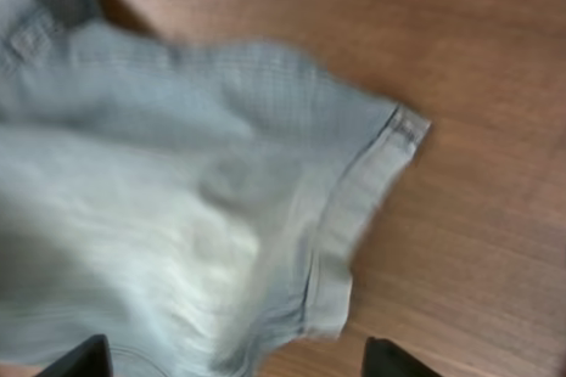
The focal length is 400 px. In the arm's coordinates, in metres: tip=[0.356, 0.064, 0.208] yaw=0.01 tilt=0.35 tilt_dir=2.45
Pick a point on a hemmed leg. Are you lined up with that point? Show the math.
Hemmed leg: at (164, 236)
Going straight down, the gripper lands at: (323, 202)
Offset right in the picture ≈ -0.125 m
Offset up in the picture ≈ -0.034 m
Picture right, in the arm's axes = (cos(yaw), sin(yaw)) = (cos(0.01), sin(0.01)) = (1.000, 0.010)
Picture up, in the arm's axes = (-sin(yaw), cos(yaw)) = (-0.010, 1.000)
Move = offset right × picture right + offset up × picture up = -0.125 × (1.000, 0.010) + (-0.034) × (-0.010, 1.000) = (-0.125, -0.035) m
Target = tip + move = (0.356, 0.064) + (-0.125, -0.035) = (0.231, 0.029) m
Distance to move = √((-0.125)² + (-0.035)²) = 0.130 m
Lined up (within 0.02 m)? 0.130 ≥ 0.02, so no
